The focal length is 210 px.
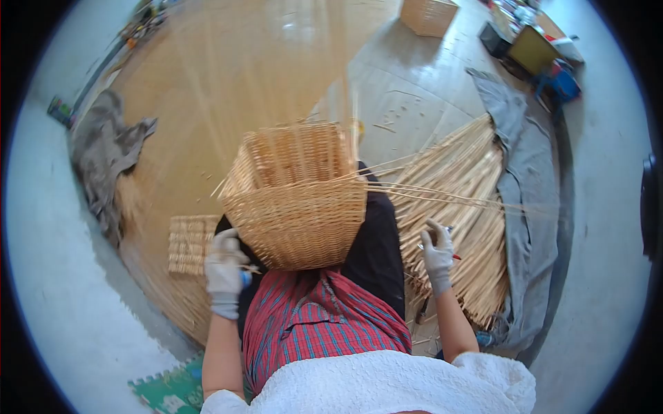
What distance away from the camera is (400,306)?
469mm

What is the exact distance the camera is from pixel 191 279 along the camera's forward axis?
0.778m

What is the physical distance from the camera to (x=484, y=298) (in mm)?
724

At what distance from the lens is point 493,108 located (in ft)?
3.034

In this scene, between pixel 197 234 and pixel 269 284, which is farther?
pixel 197 234

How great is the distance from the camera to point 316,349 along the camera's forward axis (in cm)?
34.5

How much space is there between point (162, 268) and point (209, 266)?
0.781m

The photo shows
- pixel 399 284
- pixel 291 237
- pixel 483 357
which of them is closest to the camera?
pixel 483 357

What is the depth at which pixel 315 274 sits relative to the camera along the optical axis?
0.684 meters

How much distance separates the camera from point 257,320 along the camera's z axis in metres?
0.439

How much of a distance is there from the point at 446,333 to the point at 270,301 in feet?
1.427

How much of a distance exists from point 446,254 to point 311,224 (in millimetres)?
341

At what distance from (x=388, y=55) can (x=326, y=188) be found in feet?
3.560

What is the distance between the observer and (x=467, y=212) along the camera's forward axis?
804 millimetres

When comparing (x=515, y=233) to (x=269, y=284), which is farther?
(x=515, y=233)

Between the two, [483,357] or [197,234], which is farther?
[197,234]

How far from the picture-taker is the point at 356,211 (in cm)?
50.4

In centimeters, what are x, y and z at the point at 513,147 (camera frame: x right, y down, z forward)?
(101.2, -33.2, 83.4)

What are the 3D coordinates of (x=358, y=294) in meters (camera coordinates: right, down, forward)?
(0.061, 0.205, 0.464)

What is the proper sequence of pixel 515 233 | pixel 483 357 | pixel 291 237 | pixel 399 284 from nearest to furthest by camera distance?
pixel 483 357
pixel 399 284
pixel 291 237
pixel 515 233

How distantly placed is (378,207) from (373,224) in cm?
4.5

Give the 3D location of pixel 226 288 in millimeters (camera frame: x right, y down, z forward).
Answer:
(-188, 146, 325)

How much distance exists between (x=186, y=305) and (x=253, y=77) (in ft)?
4.483
